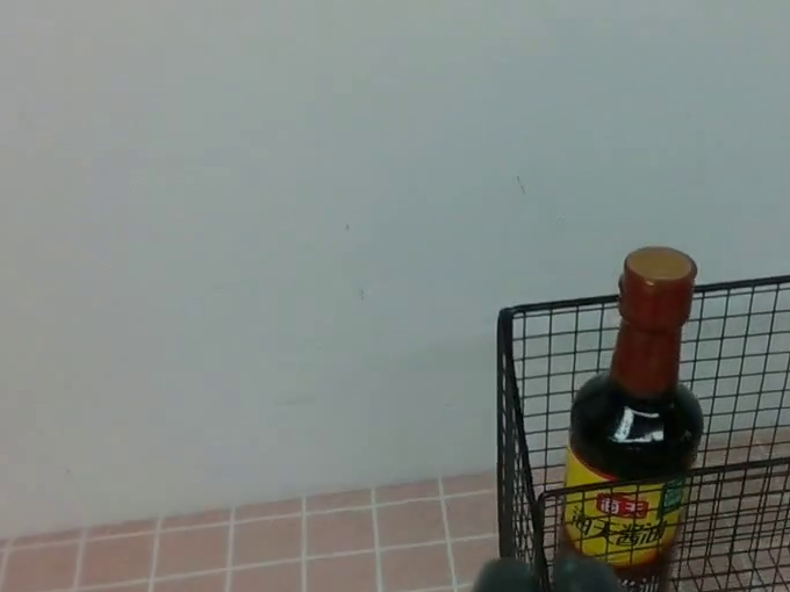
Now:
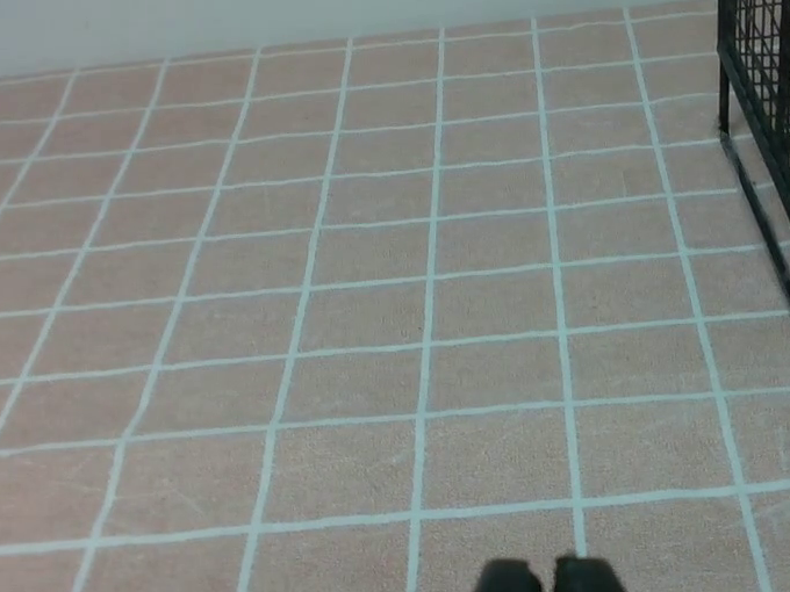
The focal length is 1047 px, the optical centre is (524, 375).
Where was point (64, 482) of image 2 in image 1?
out of view
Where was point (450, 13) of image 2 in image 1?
[309, 487]
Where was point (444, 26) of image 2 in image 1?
[304, 494]
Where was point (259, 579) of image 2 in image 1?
out of view
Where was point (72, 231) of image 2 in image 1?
out of view
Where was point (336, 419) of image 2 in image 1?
out of view
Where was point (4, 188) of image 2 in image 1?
out of view
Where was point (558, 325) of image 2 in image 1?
out of view
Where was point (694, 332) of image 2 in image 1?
out of view
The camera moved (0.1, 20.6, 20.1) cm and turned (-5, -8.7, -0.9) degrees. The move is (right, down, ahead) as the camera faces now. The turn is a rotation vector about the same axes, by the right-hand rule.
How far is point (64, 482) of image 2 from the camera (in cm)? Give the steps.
In image 1: out of view, so can't triangulate
Depth by eye ≈ 33.2 cm
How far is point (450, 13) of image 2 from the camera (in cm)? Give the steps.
In image 1: (309, 487)
Lens distortion: small
With the camera's turn undone = (309, 487) rotated by (5, 8.7, 0.9) degrees = (471, 392)
Disparity in y = 392 - 13 = 379 px
Pixels from centre = 392 - 375 = 17 px
Depth = (focal length · move down - pixels from centre · move ahead) / disparity = (1047 · 20.6 - 17 · 20.1) / 379 = (21568.2 - 341.7) / 379 = 21226.5 / 379 = 56.0 cm
